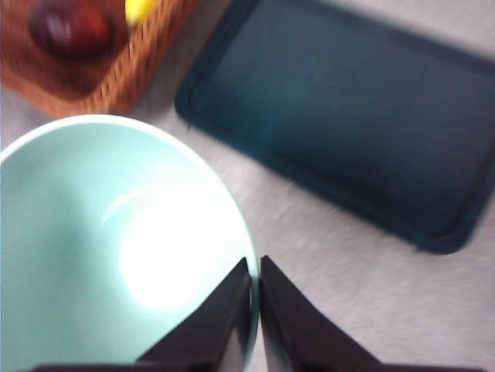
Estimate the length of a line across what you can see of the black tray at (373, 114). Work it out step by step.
Real span ≈ 15.4 cm
Opposite edges: (311, 188), (395, 28)
Span in pixels = sqrt((395 - 311)^2 + (188 - 28)^2) = 181 px
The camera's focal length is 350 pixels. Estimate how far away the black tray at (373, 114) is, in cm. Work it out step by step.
Depth = focal length * real span / span in pixels = 350 * 15.4 / 181 = 29.8 cm
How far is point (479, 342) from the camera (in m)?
0.239
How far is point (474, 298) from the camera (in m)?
0.246
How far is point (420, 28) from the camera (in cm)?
29.4
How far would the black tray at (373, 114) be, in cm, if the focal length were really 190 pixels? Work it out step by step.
Depth = focal length * real span / span in pixels = 190 * 15.4 / 181 = 16.2 cm
